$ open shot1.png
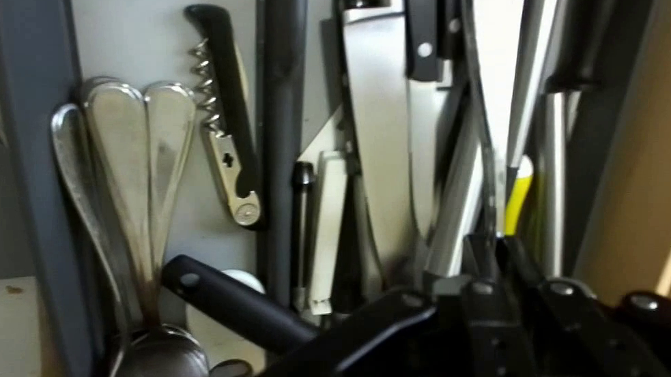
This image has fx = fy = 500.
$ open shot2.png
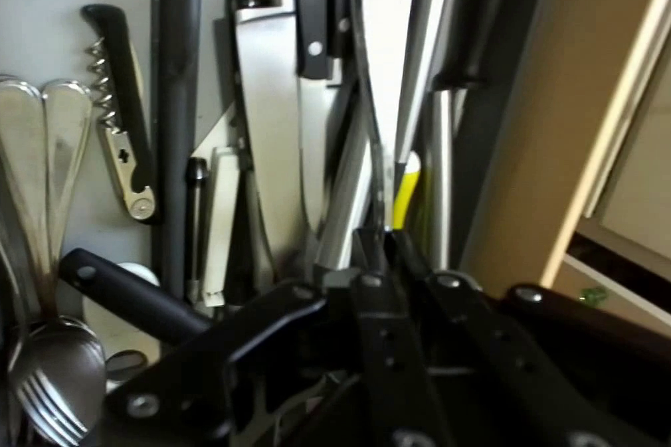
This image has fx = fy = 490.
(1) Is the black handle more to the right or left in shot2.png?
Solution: left
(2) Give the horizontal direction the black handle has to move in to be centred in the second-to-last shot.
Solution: right
